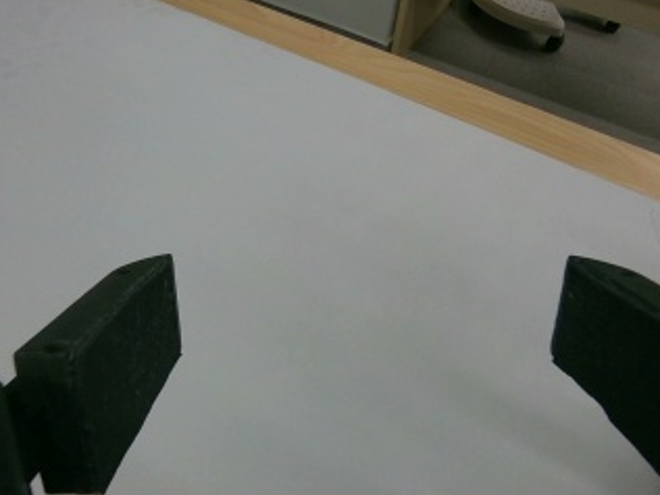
Please determine whether the point at (61, 377) is closer to the camera than the wooden strip near (529, 113). Reply YES or NO.
Answer: YES
Kindly provide the distance between the point at (473, 50) and the point at (611, 256). Report lengths in centimetres. Roughly is fine.
Answer: 150 cm
Give an estimate of the distance between the wooden strip near (529, 113) and the point at (61, 377). Report lengths in centimetres. Roughly is fine.
Answer: 43 cm
the point at (611, 256) or the point at (646, 125) nearer to camera
Answer: the point at (611, 256)
